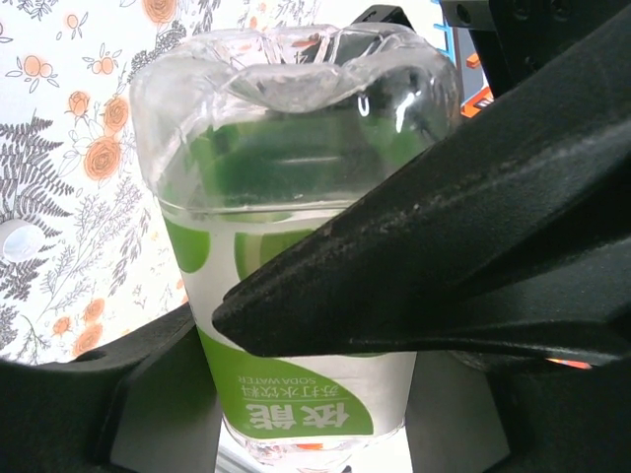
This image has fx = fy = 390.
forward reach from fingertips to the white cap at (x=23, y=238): 4.3 inches
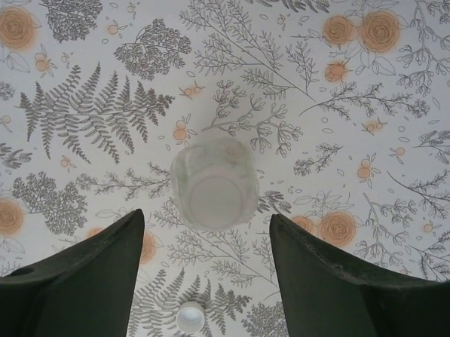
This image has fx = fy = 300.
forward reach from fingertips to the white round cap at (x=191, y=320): 0.4 inches
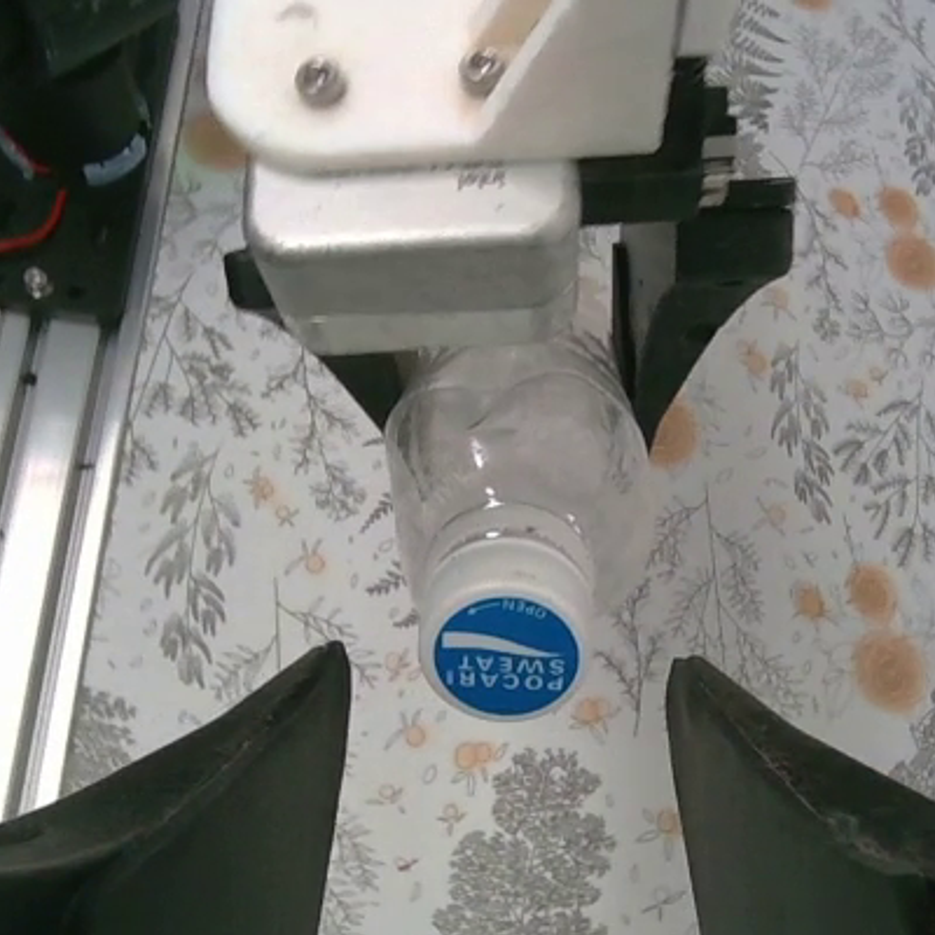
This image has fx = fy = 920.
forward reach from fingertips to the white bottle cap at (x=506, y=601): 0.4 inches
